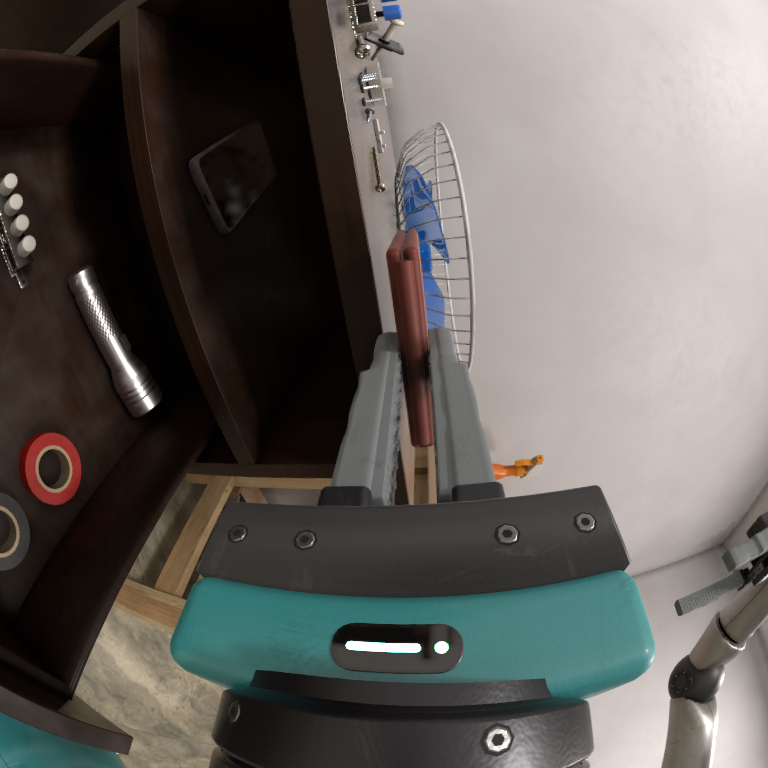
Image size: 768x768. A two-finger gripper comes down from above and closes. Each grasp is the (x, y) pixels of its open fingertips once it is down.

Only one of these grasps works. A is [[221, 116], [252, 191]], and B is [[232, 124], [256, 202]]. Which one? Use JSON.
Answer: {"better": "B", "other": "finger_hits_object"}

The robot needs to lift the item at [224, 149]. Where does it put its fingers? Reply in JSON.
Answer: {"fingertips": [[222, 129], [253, 207]]}

